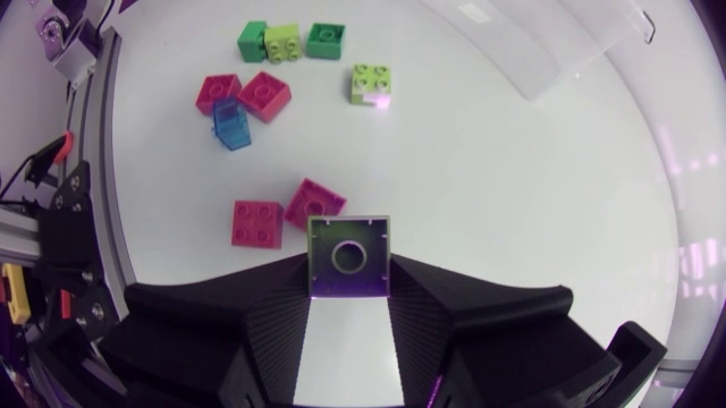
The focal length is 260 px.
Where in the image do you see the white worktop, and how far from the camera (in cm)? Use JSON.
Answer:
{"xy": [511, 204], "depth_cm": 19.4}

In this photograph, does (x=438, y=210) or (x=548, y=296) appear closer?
(x=548, y=296)

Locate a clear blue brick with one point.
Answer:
(229, 126)

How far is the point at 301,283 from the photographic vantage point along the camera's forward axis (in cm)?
8.4

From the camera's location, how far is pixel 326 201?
0.557 feet

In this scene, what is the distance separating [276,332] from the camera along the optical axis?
0.190 ft

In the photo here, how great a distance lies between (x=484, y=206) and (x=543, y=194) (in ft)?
0.25

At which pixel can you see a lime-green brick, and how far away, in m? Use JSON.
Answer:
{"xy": [349, 260], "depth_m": 0.095}

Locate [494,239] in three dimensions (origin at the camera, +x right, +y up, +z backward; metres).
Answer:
(0.115, -0.040, -0.185)

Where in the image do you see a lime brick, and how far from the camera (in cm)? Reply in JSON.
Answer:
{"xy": [371, 82], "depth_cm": 19.3}

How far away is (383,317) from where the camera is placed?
0.17 meters

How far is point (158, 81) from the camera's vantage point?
212 mm

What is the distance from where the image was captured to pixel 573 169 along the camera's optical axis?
20.9 cm

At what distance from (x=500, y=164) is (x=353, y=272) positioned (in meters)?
0.18

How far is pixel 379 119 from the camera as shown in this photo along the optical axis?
207mm

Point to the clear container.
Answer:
(567,47)

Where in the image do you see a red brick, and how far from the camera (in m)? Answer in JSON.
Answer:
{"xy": [259, 222], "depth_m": 0.163}

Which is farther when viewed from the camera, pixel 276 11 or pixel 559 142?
pixel 276 11

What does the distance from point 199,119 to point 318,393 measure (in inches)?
9.95

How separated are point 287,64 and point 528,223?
0.27m

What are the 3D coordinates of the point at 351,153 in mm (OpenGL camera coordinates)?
(-1, 29, -198)

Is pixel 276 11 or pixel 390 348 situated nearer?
pixel 390 348

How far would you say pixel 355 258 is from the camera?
9.5 cm
